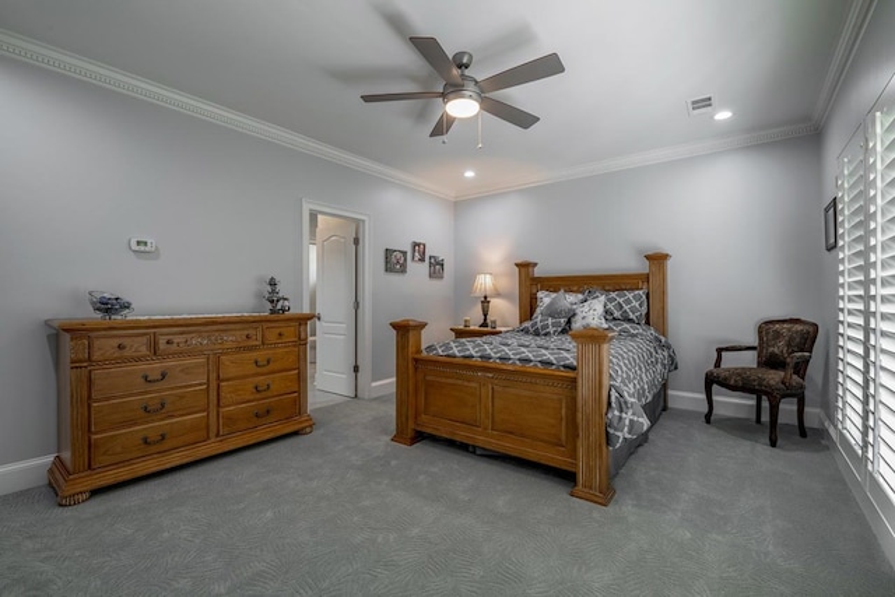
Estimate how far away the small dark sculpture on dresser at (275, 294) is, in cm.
343.4
